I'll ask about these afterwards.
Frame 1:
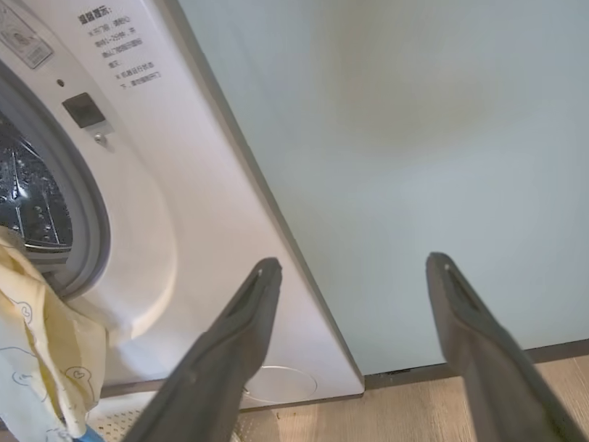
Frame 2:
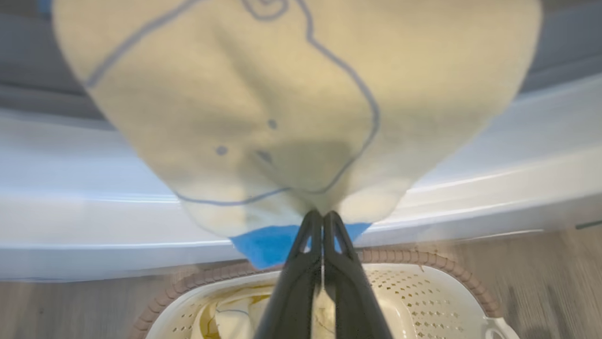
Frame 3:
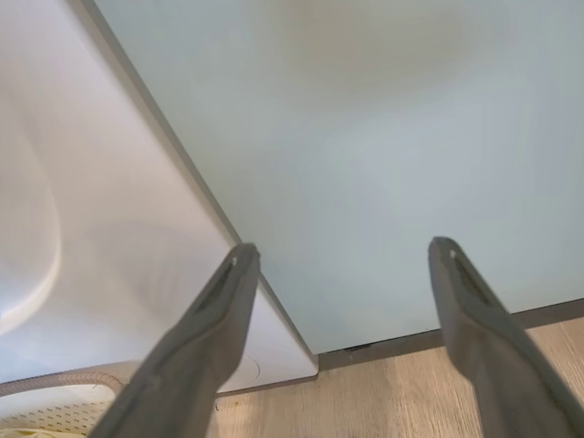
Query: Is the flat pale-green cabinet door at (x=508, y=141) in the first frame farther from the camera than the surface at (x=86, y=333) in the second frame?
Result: No.
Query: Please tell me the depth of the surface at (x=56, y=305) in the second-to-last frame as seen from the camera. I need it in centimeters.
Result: ~35.6 cm.
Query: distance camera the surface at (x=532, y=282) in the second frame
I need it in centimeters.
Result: ~36.0 cm.
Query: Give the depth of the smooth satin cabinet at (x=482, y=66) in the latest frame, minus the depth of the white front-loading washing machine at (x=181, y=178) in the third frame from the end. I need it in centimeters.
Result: -6.5 cm.
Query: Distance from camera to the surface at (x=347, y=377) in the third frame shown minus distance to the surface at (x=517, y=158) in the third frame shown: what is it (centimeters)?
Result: ~24.8 cm.
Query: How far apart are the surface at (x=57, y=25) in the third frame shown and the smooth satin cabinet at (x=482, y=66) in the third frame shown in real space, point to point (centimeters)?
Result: ~23.3 cm.
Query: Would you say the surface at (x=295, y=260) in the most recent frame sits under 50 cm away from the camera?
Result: Yes.
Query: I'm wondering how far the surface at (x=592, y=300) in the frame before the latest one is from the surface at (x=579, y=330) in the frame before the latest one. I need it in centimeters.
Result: ~5.2 cm.
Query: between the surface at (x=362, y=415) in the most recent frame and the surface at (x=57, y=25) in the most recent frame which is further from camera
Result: The surface at (x=362, y=415) in the most recent frame.
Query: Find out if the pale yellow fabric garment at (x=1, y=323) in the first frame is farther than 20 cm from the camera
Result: Yes.
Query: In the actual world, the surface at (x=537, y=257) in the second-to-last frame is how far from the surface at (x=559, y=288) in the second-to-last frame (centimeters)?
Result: ~5.2 cm.
